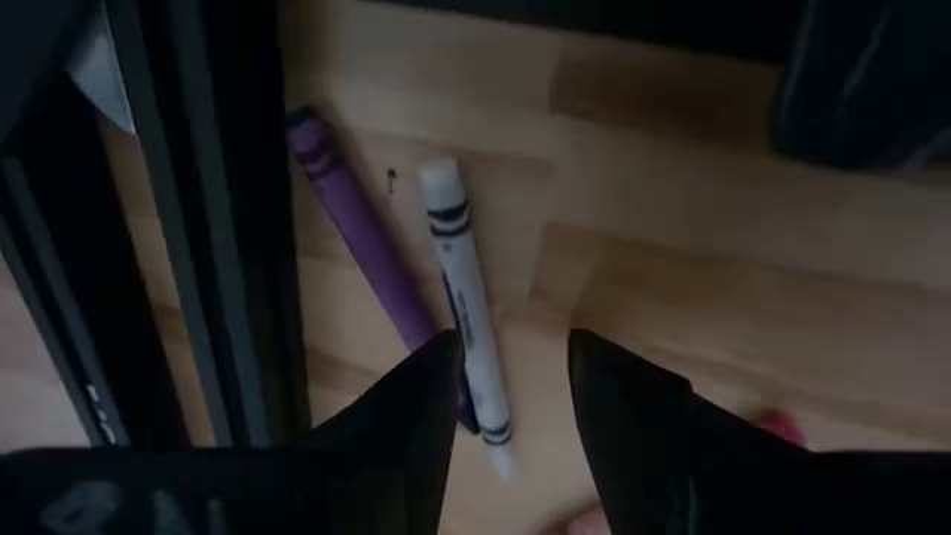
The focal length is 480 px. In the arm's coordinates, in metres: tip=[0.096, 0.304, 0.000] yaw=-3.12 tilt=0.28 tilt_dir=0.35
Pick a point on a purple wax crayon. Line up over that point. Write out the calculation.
Purple wax crayon: pixel (364, 259)
Going straight down, the gripper lands at: (525, 348)
Offset right in the image ≈ -0.037 m
Offset up in the image ≈ 0.021 m
Image right, in the arm's axes = (cos(yaw), sin(yaw)) = (cos(-3.12), sin(-3.12)) = (-1.000, -0.022)
Image up, in the arm's axes = (-sin(yaw), cos(yaw)) = (0.022, -1.000)
Move = offset right * image right + offset up * image up = -0.037 * (-1.000, -0.022) + 0.021 * (0.022, -1.000) = (0.037, -0.020) m
Target = tip + move = (0.096, 0.304) + (0.037, -0.020) = (0.133, 0.284) m
Length of the move = sqrt(0.037^2 + (-0.020)^2) = 0.042 m
Lined up before moving (within 0.02 m)? 0.042 >= 0.02, so no
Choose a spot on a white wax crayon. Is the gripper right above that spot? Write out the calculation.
White wax crayon: pixel (464, 318)
Going straight down, the gripper lands at: (525, 348)
Offset right in the image ≈ -0.014 m
Offset up in the image ≈ 0.008 m
Image right, in the arm's axes = (cos(yaw), sin(yaw)) = (cos(-3.12), sin(-3.12)) = (-1.000, -0.022)
Image up, in the arm's axes = (-sin(yaw), cos(yaw)) = (0.022, -1.000)
Move = offset right * image right + offset up * image up = -0.014 * (-1.000, -0.022) + 0.008 * (0.022, -1.000) = (0.014, -0.008) m
Target = tip + move = (0.096, 0.304) + (0.014, -0.008) = (0.110, 0.296) m
Length of the move = sqrt(0.014^2 + (-0.008)^2) = 0.016 m
Lined up (within 0.02 m)? 0.016 < 0.02, so yes
